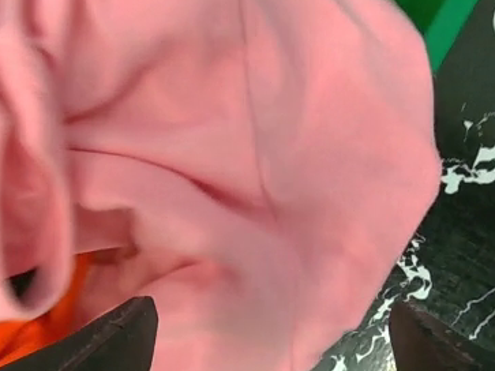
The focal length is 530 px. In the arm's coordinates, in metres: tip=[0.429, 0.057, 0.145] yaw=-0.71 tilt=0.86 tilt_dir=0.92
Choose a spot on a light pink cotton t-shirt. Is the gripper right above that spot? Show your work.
Light pink cotton t-shirt: pixel (222, 122)
Spot straight below the gripper: (282, 300)
Error right in the picture ≈ -0.021 m
Error up in the picture ≈ 0.063 m
Picture right, in the arm's axes = (cos(yaw), sin(yaw)) = (cos(-0.71), sin(-0.71)) = (0.758, -0.652)
Picture up, in the arm's axes = (-sin(yaw), cos(yaw)) = (0.652, 0.758)
Move = error right × picture right + error up × picture up = -0.021 × (0.758, -0.652) + 0.063 × (0.652, 0.758) = (0.025, 0.061) m
New position = tip + move = (0.429, 0.057) + (0.025, 0.061) = (0.454, 0.118) m
Length of the move = √(0.025² + 0.061²) = 0.066 m
Lined up (within 0.02 m)? 0.066 ≥ 0.02, so no
